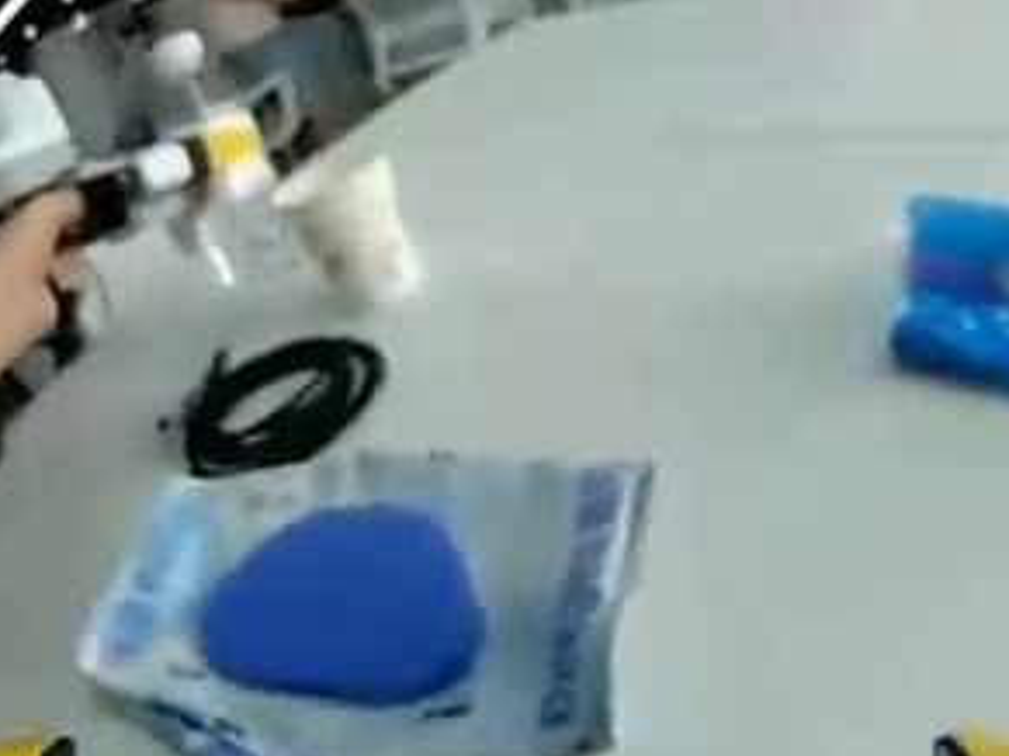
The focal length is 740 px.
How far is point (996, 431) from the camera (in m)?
0.203
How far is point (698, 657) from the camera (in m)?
0.188
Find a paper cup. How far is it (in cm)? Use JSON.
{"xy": [341, 206], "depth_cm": 37.3}
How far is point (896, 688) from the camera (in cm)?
15.9
